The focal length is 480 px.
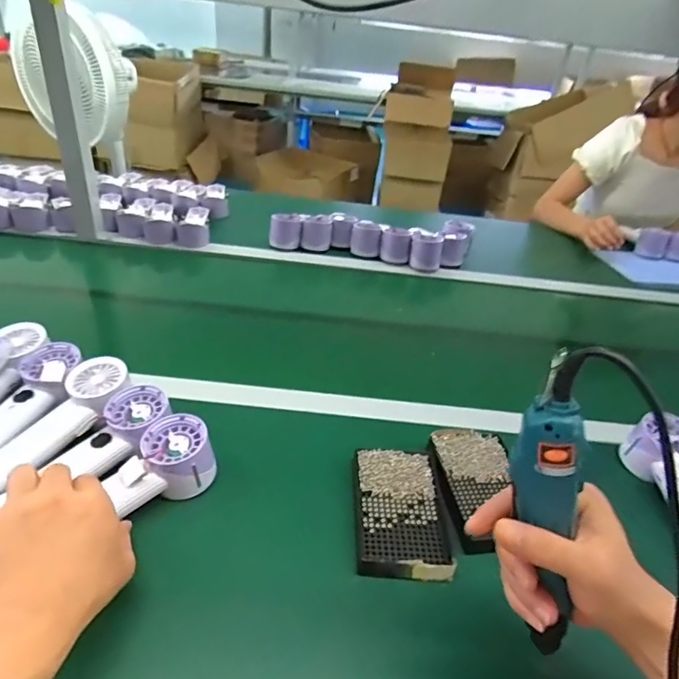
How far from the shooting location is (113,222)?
101.8 centimetres

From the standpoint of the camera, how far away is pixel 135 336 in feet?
3.594

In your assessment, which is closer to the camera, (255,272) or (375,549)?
(375,549)

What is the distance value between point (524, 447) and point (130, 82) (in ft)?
4.768

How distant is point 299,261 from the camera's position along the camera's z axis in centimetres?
106.4

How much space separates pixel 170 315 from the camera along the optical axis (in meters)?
1.086

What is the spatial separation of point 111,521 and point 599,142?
149.3cm

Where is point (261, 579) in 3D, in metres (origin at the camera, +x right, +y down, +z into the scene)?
(-0.085, 0.259, 0.523)

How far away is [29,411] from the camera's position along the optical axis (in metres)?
0.535

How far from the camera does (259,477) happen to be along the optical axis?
0.560 metres

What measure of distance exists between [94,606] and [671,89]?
156.1 cm

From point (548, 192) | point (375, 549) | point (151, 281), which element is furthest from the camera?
point (548, 192)

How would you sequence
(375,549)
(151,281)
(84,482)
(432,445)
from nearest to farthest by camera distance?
(84,482) → (375,549) → (432,445) → (151,281)

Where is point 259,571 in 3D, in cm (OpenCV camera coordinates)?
(-8.7, 25.2, 52.6)

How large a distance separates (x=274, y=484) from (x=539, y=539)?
0.327 meters

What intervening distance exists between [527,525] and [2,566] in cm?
34.9

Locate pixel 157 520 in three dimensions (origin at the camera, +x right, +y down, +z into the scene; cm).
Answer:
(-19.3, 19.1, 51.1)

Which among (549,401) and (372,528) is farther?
(372,528)

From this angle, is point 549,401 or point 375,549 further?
point 375,549

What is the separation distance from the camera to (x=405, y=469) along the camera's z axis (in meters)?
0.532

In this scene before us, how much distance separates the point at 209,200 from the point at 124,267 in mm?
263

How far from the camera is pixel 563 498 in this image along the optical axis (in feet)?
1.023

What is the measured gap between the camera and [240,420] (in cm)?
57.9
